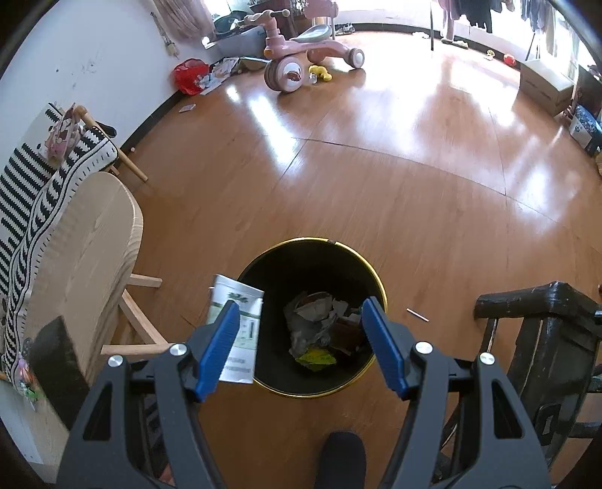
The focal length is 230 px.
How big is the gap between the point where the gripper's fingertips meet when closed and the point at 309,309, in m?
0.379

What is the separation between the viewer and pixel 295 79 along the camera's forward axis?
3.311 feet

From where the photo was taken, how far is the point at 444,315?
474 mm

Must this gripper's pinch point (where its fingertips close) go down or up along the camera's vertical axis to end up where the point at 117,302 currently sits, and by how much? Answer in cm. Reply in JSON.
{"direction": "down", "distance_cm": 2.7}

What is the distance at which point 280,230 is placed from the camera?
695 mm

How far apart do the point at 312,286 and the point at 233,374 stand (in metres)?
0.333

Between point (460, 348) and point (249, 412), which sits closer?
point (460, 348)

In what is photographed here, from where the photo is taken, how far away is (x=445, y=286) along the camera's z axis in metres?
0.506

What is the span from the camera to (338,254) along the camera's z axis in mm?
364

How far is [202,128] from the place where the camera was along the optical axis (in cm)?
115.5

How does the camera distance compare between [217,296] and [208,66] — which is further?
[208,66]

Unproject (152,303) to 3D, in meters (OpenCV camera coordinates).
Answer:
(-0.547, 0.209, 0.695)

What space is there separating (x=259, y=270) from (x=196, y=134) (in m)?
1.171

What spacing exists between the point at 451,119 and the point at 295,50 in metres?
0.865

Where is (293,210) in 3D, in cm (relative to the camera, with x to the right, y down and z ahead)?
(-2.9, -11.4, 71.8)

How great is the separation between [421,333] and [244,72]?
84.60 inches

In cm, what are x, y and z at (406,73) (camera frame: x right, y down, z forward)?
(63.6, -105.9, 101.2)

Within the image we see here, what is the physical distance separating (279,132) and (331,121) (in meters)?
0.234

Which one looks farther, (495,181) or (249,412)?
(495,181)

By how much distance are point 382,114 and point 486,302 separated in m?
0.843

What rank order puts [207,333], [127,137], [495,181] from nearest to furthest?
[207,333] → [495,181] → [127,137]

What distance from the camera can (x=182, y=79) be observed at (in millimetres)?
1423

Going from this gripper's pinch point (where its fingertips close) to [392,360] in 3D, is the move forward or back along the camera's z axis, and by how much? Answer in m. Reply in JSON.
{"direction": "back", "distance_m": 0.056}

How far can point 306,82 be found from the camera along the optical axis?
1096 mm

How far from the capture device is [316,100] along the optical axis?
99.6 centimetres

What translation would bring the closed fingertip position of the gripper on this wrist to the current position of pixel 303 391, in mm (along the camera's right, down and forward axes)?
(0, 170, 151)

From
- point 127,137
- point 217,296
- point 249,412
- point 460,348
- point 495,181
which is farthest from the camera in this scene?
point 127,137
